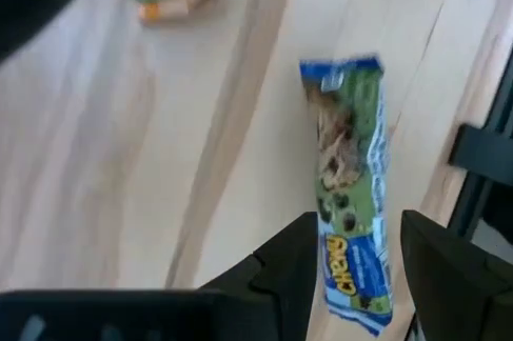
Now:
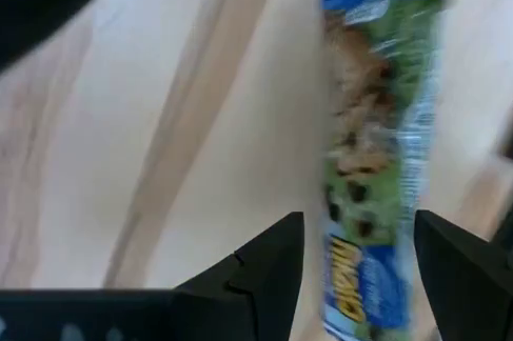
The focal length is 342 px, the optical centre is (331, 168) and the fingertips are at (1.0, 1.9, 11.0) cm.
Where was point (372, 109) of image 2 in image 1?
[343, 144]
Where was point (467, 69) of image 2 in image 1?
[410, 107]
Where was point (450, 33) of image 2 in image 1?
[390, 88]
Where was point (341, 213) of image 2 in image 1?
[330, 216]
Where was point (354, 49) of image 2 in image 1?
[325, 106]
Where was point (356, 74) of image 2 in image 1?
[329, 122]
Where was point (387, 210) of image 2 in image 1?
[363, 211]
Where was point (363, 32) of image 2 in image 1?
[330, 94]
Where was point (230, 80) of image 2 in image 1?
[246, 130]
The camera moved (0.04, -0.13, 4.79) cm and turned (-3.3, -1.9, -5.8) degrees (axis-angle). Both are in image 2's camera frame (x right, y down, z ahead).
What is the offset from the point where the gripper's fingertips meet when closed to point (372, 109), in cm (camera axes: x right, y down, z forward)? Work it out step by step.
In image 1: (343, 144)
Lens distortion: small
Corrected for the turn = (343, 144) rotated by (3.3, 1.9, 5.8) degrees = (358, 126)
Disparity in y = 126 - 109 = 17 px
Pixels from centre = 126 - 168 = -42 px
Depth = (focal length * move down - pixels from centre * move ahead) / disparity = (342 * (-0.13) - (-42) * 4.79) / 17 = (-44.46 - (-201.18)) / 17 = 156.72 / 17 = 9.2 cm
Right of the camera = (x - centre x) * depth / focal length = (372 - 331) * 9.2 / 342 = 1.1 cm
Down from the camera = (y - centre y) * depth / focal length = (109 - 168) * 9.2 / 342 = -1.6 cm
Offset = (right, down, depth) - fingertips = (1.1, -1.6, 9.2) - (1.0, 1.9, 11.0) = (0.1, -3.5, -1.8) cm
Between the fingers? no
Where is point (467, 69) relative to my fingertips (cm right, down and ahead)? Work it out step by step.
In image 1: (410, 107)
Lens distortion: small
Corrected for the turn = (410, 107) rotated by (3.3, 1.9, 5.8) degrees = (430, 95)
Disparity in x = 430 - 467 = -37 px
Pixels from centre = 430 - 331 = 99 px
Depth = (focal length * move right - pixels from centre * move ahead) / disparity = (342 * 0.04 - 99 * 4.79) / (-37) = (13.68 - 474.21) / (-37) = -460.53 / (-37) = 12.4 cm
Right of the camera = (x - centre x) * depth / focal length = (467 - 331) * 12.4 / 342 = 4.9 cm
Down from the camera = (y - centre y) * depth / focal length = (69 - 168) * 12.4 / 342 = -3.6 cm
Offset = (right, down, depth) - fingertips = (4.9, -3.6, 12.4) - (1.0, 1.9, 11.0) = (3.9, -5.5, 1.4) cm
Between the fingers? no
